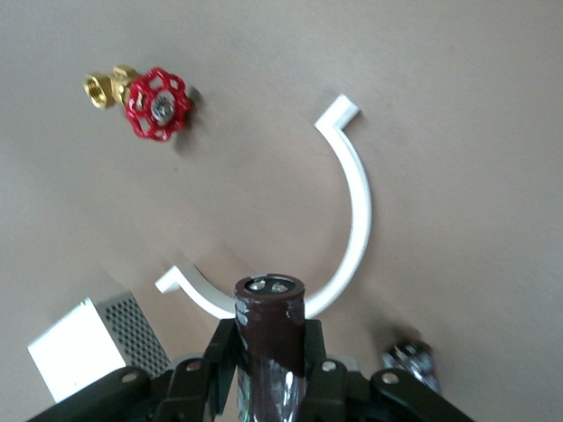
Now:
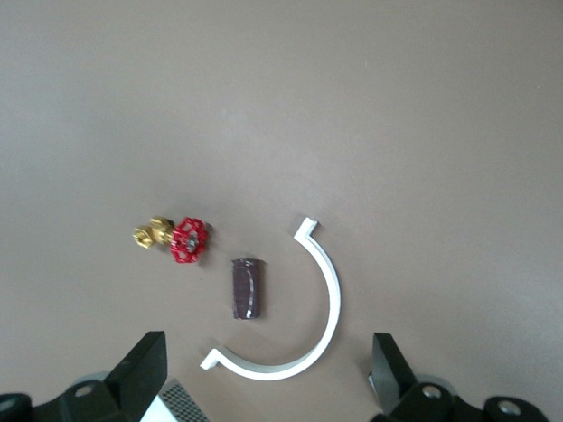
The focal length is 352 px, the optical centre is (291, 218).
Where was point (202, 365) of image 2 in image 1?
[158, 285]
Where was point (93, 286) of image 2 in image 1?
[42, 155]
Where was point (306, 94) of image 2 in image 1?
out of view
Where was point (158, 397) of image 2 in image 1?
[97, 312]
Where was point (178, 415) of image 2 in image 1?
[122, 339]
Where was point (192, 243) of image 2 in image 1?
[163, 111]
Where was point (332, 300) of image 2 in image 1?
[354, 235]
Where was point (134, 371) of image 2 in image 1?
on the gripper
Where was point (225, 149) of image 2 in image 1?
out of view
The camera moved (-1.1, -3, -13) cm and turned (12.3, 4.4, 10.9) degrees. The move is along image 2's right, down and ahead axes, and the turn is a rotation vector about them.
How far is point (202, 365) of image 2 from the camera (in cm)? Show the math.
In image 1: (158, 285)
Lens distortion: small
With the camera's turn undone = (158, 285) rotated by (-12.3, -4.4, -10.9) degrees = (139, 402)
Parallax in x = 139 − 202 = -63 px
Pixels from centre = 139 − 291 = -152 px
Depth = (focal length × move right − pixels from centre × move ahead) ÷ parallax = (352 × (-1.1) − (-152) × (-13)) ÷ (-63) = (-387.2 − 1976) ÷ (-63) = -2363.2 ÷ (-63) = 37.5 cm
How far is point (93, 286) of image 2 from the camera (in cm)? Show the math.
In image 1: (42, 155)
Lens distortion: small
With the camera's turn undone = (42, 155) rotated by (-12.3, -4.4, -10.9) degrees = (-1, 283)
Parallax in x = -1 − 93 = -94 px
Pixels from centre = -1 − 291 = -292 px
Depth = (focal length × move right − pixels from centre × move ahead) ÷ parallax = (352 × (-1.1) − (-292) × (-13)) ÷ (-94) = (-387.2 − 3796) ÷ (-94) = -4183.2 ÷ (-94) = 44.5 cm
